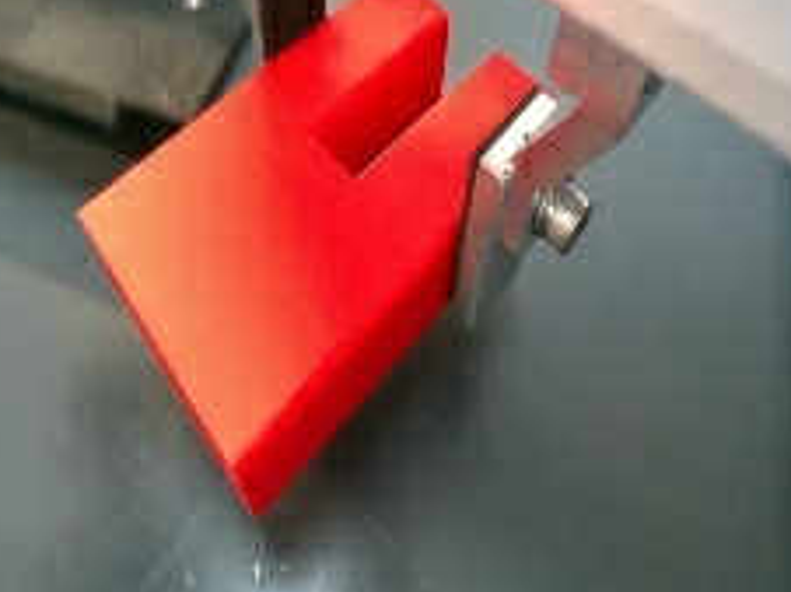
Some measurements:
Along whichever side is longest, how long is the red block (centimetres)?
10.8 cm
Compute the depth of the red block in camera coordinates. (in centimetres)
12.8 cm
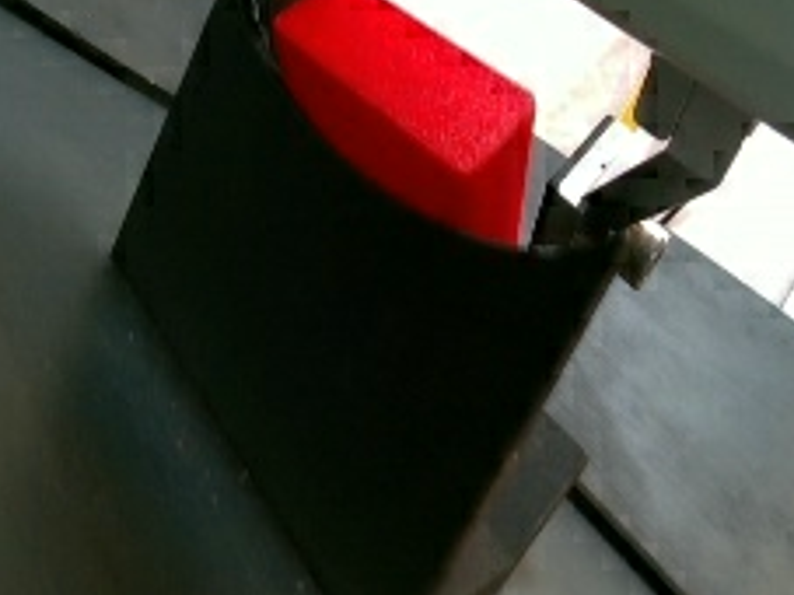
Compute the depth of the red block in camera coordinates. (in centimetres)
11.1 cm
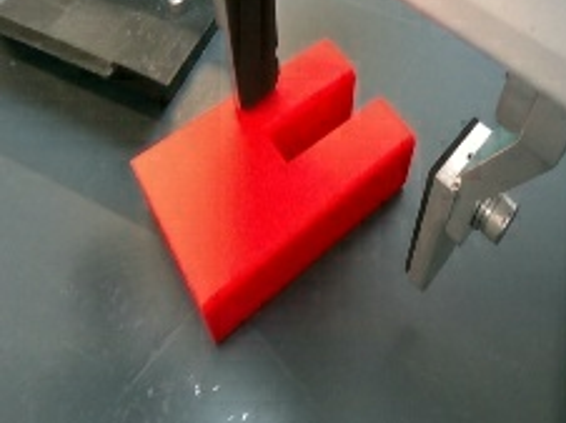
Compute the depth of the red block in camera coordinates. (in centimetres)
14.8 cm
